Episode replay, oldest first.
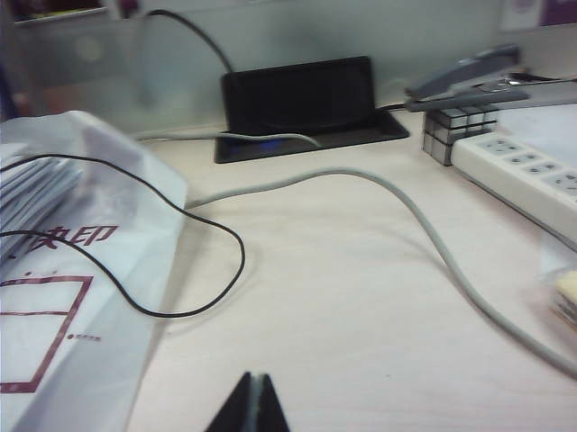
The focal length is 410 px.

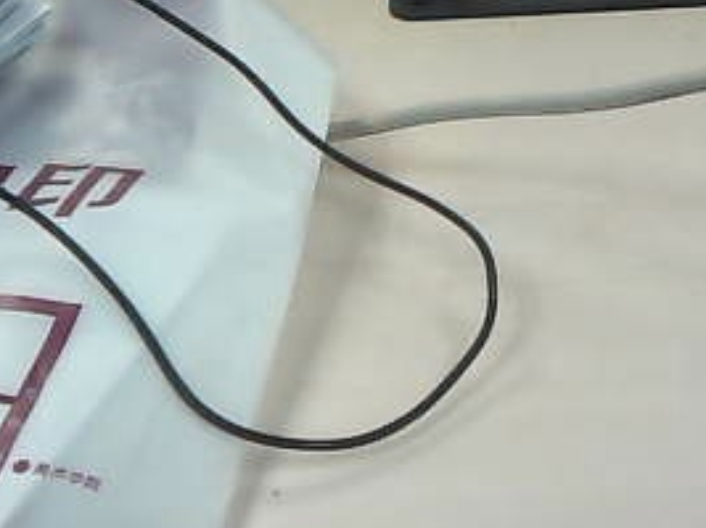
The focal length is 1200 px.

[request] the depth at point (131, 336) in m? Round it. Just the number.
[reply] 0.32
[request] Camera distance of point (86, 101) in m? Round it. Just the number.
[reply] 0.42
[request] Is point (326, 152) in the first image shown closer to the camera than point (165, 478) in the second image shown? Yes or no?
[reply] No.
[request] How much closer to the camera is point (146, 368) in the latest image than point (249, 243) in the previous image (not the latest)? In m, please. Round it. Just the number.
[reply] 0.06
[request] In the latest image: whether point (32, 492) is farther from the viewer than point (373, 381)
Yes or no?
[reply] No.
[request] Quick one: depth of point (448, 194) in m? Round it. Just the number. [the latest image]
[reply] 0.41
